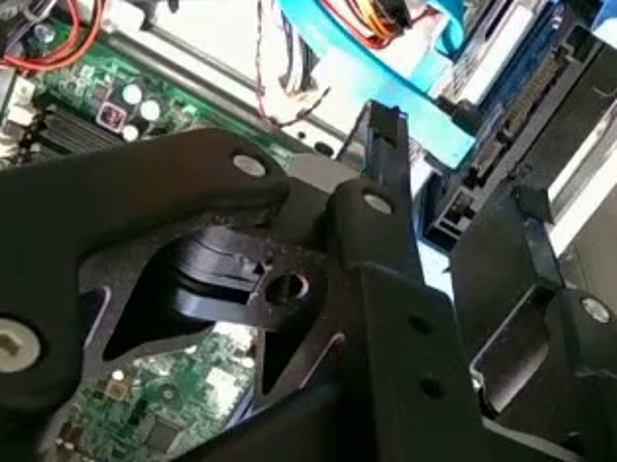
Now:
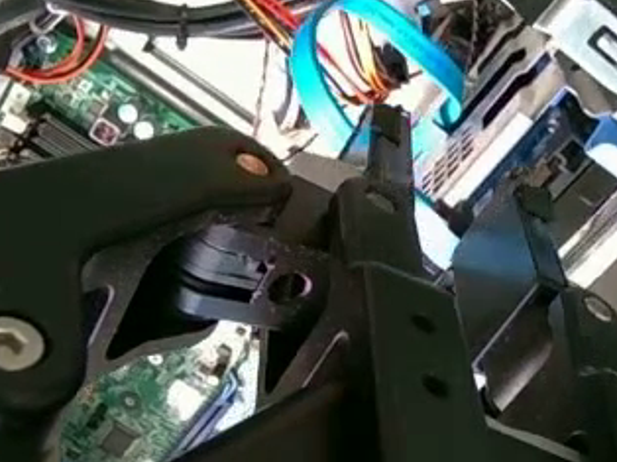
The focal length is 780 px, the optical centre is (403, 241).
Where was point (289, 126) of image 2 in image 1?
[295, 89]
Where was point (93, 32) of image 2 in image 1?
[88, 15]
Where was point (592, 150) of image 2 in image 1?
[600, 29]
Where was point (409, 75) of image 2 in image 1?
[411, 20]
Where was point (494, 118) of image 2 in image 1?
[496, 28]
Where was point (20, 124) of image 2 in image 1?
[27, 116]
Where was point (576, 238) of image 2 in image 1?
[593, 139]
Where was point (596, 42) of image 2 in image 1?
out of view
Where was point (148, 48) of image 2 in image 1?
[145, 26]
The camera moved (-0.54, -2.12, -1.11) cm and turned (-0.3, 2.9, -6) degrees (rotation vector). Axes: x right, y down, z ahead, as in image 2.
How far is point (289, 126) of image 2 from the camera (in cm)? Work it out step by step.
Match in image 1: (295, 89)
Lens distortion: small
Corrected for the turn = (295, 89) rotated by (0.3, -2.9, 6) degrees = (271, 71)
Shift in y = 71 - 126 = -55 px
Pixels from centre = 71 - 241 = -170 px
Depth = (focal length * move down - pixels from centre * move ahead) / shift = (780 * (-2.12) - (-170) * (-1.11)) / (-55) = (-1653.6 - 188.7) / (-55) = -1842.3 / (-55) = 33.5 cm
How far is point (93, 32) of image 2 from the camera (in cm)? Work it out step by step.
Match in image 1: (88, 15)
Lens distortion: small
Corrected for the turn = (88, 15) rotated by (0.3, -2.9, 6) degrees = (67, -29)
Shift in y = -29 - 32 = -61 px
Pixels from centre = -29 - 241 = -270 px
Depth = (focal length * move down - pixels from centre * move ahead) / shift = (780 * (-2.12) - (-270) * (-1.11)) / (-61) = (-1653.6 - 299.7) / (-61) = -1953.3 / (-61) = 32.0 cm
